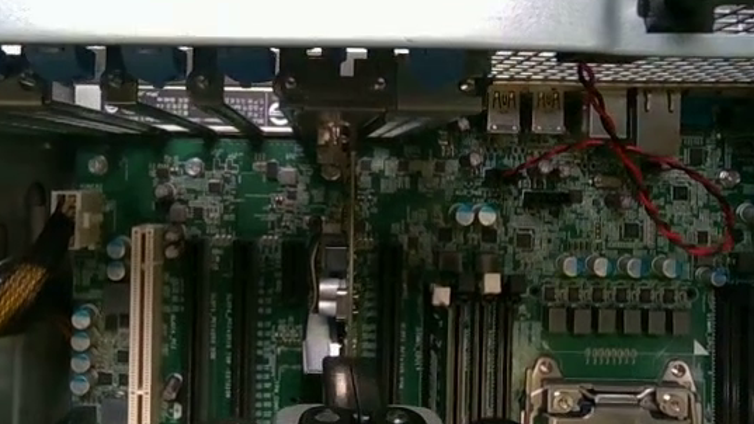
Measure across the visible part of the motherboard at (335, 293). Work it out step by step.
True size ≈ 28.1 cm
Edge pixels: (75, 285), (736, 306)
Size in the image = √((736 - 75)² + (306 - 285)²) = 661 px
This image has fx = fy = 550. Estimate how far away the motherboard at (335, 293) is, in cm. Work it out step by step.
Distance = focal length · true size / size in the image = 550 · 28.1 / 661 = 23.4 cm
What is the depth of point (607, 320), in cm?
22.8
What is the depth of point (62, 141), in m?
0.236
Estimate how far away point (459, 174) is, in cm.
23.6
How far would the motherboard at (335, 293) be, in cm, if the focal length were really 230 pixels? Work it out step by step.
Distance = focal length · true size / size in the image = 230 · 28.1 / 661 = 9.8 cm
